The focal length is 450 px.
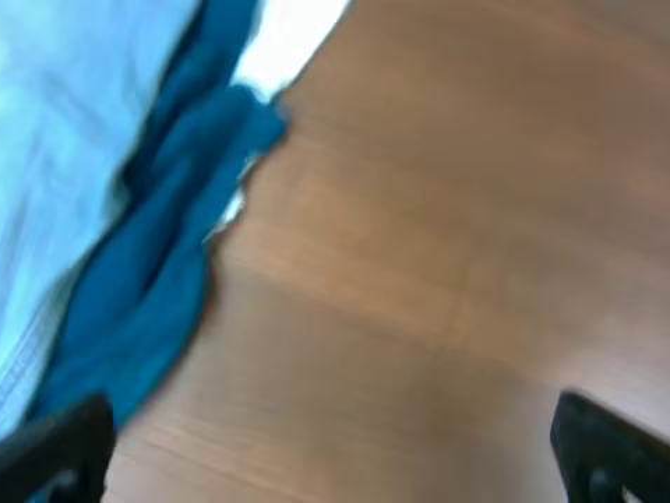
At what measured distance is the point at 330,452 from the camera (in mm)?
336

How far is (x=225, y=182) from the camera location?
0.358 meters

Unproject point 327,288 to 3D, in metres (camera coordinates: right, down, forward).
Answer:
(-0.006, 0.030, 0.367)

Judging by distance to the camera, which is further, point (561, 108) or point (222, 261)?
point (561, 108)

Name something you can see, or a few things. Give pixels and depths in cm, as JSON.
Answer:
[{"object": "blue shirt", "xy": [155, 292], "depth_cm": 31.3}]

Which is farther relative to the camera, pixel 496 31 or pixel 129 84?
pixel 496 31

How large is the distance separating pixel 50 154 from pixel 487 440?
1.232ft

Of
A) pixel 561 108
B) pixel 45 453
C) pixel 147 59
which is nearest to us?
pixel 45 453

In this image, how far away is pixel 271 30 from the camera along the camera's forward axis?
0.409 metres

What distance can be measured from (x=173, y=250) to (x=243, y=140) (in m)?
0.106

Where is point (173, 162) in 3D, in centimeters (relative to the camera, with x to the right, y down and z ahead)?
(-11.4, -6.3, 32.2)

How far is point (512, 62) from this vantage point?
1.505 feet

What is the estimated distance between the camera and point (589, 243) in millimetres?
423

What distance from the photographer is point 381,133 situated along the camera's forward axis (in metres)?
0.411

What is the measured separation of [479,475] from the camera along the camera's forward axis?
1.155 ft

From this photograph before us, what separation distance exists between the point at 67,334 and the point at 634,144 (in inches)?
21.14

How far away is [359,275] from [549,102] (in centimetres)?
27.3

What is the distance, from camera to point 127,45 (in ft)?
1.067
